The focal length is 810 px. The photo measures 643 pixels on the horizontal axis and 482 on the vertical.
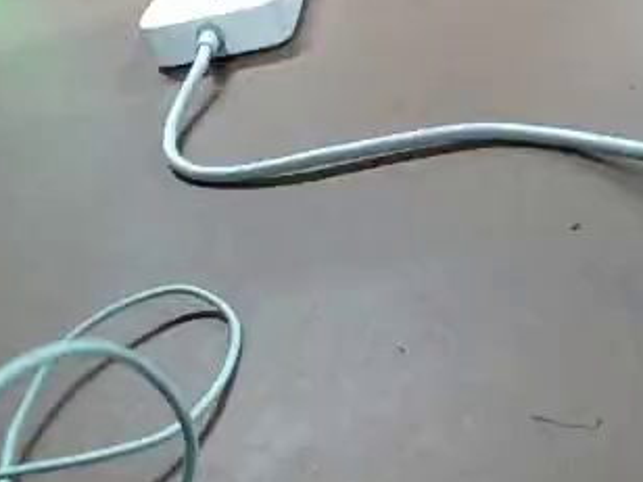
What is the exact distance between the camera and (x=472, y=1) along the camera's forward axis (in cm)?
45.3

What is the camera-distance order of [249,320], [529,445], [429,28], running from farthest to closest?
[429,28] → [249,320] → [529,445]

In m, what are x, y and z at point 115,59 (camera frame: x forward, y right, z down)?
(0.526, -0.128, -0.114)

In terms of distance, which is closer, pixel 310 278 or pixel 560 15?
pixel 310 278

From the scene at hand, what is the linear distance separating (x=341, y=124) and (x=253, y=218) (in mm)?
72

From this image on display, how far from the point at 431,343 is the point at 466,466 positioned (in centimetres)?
5.0

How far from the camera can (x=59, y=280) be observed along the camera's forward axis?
0.355 m

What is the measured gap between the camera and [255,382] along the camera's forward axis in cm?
27.7

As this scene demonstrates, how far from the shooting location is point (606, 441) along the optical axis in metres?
0.220

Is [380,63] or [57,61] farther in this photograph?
[57,61]

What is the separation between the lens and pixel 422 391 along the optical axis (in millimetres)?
253

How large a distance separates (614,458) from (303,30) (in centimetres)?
33.8

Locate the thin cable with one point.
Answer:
[172, 288]

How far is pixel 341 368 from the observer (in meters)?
0.271

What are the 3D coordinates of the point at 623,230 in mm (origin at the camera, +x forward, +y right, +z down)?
(281, 108, -4)

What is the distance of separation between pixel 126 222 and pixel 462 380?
0.188m

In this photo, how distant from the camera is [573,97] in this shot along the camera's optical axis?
353mm

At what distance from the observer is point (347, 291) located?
29.9 centimetres
